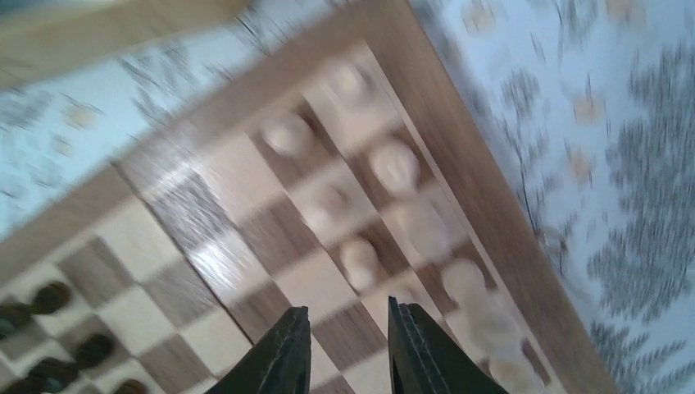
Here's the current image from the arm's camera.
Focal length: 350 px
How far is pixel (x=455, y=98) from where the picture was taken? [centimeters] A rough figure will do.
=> ~15 cm.
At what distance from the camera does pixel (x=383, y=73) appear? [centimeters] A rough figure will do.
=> ~15 cm.
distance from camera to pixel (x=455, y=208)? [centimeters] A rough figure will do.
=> ~16 cm.
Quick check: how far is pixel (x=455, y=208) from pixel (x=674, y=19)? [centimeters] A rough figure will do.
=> ~13 cm.
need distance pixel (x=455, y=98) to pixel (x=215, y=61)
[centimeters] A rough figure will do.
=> ~11 cm.
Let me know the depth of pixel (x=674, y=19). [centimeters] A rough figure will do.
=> ~16 cm.
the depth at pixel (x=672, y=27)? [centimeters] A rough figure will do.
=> ~16 cm.
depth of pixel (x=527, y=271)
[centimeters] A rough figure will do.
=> ~16 cm.
